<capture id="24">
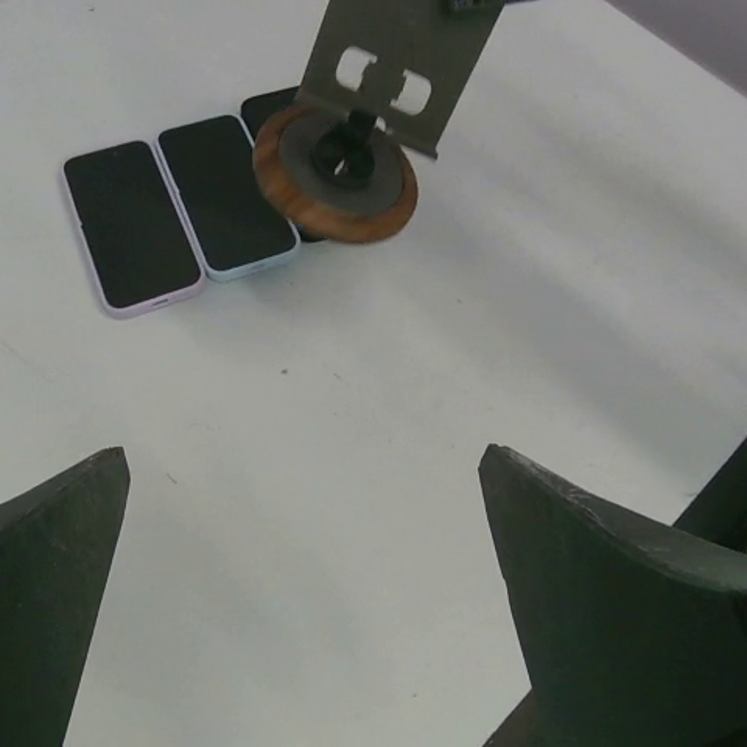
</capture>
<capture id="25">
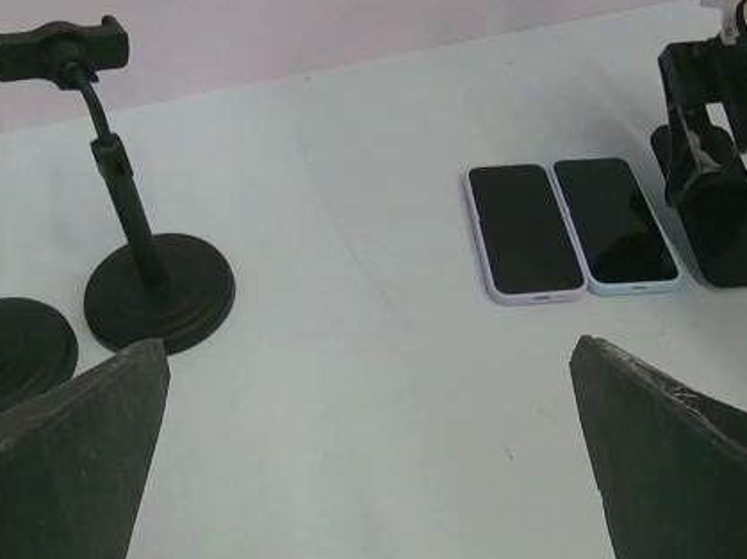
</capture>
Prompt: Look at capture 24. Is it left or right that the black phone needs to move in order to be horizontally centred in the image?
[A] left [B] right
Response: B

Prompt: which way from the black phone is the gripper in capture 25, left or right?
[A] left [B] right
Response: A

